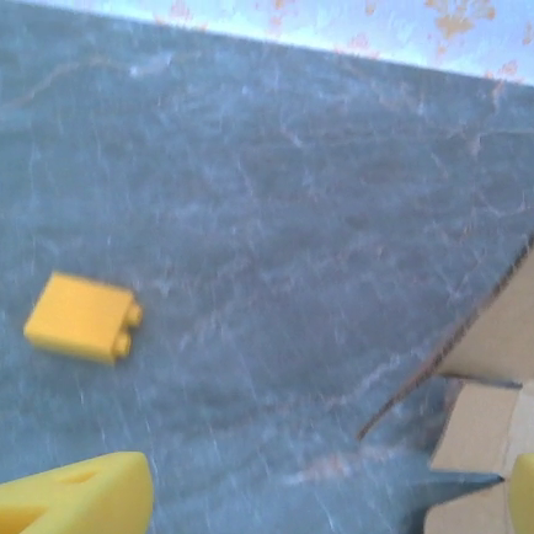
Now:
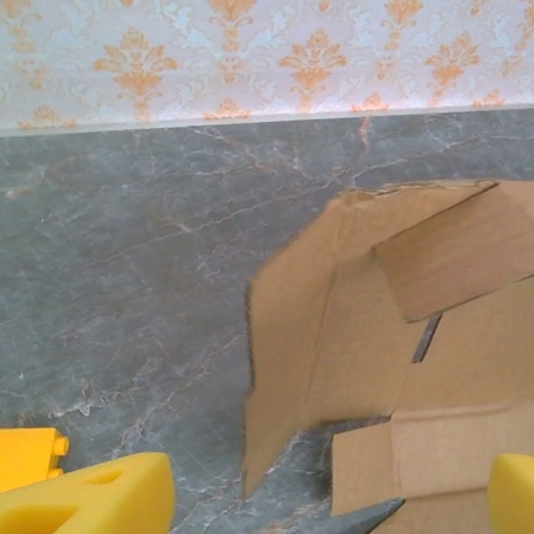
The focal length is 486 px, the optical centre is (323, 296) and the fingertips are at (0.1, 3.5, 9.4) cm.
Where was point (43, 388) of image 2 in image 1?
[128, 257]
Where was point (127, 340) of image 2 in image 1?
[219, 232]
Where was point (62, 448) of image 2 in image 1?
[135, 317]
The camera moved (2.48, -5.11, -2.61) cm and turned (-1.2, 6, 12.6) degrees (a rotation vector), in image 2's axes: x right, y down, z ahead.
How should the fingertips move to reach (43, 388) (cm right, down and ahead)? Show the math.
Match in image 1: (128, 257)
Lens distortion: small
Corrected for the turn = (128, 257) rotated by (1.2, -6, -12.6) degrees = (61, 296)
Parallax in y = 296 - 388 = -92 px
Pixels from centre = 296 - 296 = 0 px
Depth = (focal length * move down - pixels from centre * move ahead) / parallax = (486 * (-5.11) - 0 * (-2.61)) / (-92) = (-2483.46 - 0) / (-92) = -2483.46 / (-92) = 27.0 cm
Right of the camera ~ -15.7 cm
Down from the camera ~ 5.2 cm
Offset = (right, down, depth) - fingertips = (-15.7, 5.2, 27.0) - (0.1, 3.5, 9.4) = (-15.8, 1.7, 17.6) cm
Is that point where the fingertips would close? no
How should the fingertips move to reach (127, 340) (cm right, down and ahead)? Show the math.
Match in image 1: (219, 232)
Lens distortion: small
Corrected for the turn = (219, 232) rotated by (1.2, -6, -12.6) degrees = (151, 250)
Parallax in y = 250 - 340 = -90 px
Pixels from centre = 250 - 296 = -46 px
Depth = (focal length * move down - pixels from centre * move ahead) / parallax = (486 * (-5.11) - (-46) * (-2.61)) / (-90) = (-2483.46 - 120.06) / (-90) = -2603.52 / (-90) = 28.9 cm
Right of the camera = (x - centre x) * depth / focal length = (127 - 323) * 28.9 / 486 = -11.7 cm
Down from the camera = (y - centre y) * depth / focal length = (340 - 296) * 28.9 / 486 = 2.6 cm
Offset = (right, down, depth) - fingertips = (-11.7, 2.6, 28.9) - (0.1, 3.5, 9.4) = (-11.8, -0.9, 19.5) cm
Is that point where the fingertips would close? no
